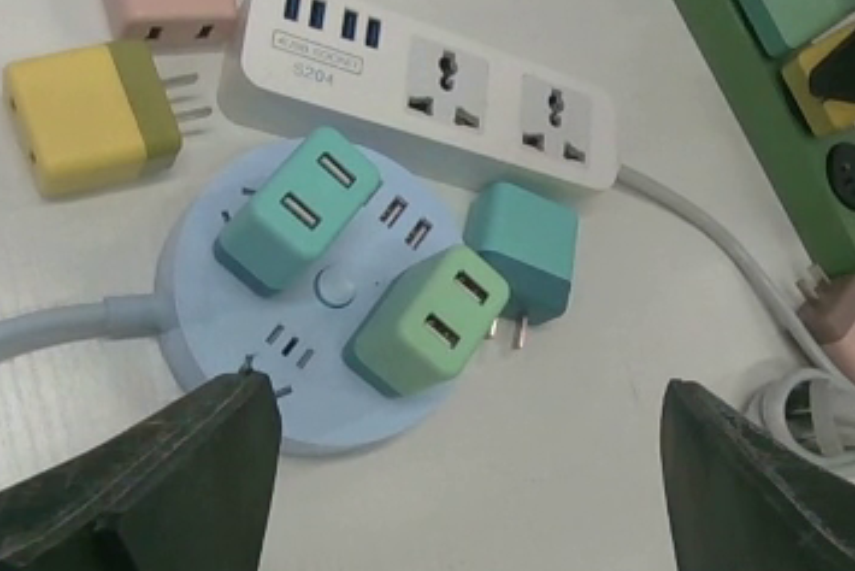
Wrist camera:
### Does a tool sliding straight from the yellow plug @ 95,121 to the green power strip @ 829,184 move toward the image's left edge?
no

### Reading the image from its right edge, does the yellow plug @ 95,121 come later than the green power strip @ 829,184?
yes

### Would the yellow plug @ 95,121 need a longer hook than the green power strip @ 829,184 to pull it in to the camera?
no

